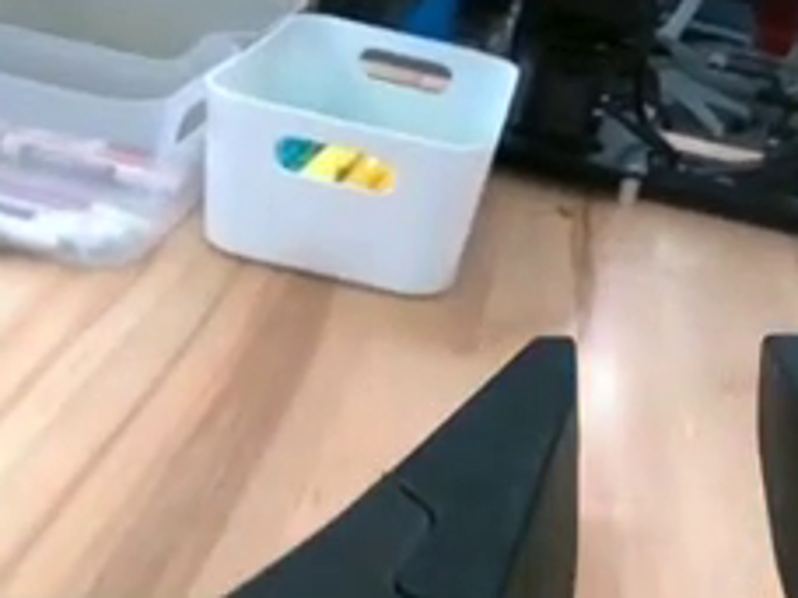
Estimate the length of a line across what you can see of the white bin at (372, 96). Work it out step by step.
Real span ≈ 12.7 cm
Edge pixels: (212, 119), (485, 184)
Span in the image = √((485 − 212)² + (184 − 119)²) = 281 px
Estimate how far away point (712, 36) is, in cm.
407.7
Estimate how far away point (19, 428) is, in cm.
38.4
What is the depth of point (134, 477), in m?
0.375
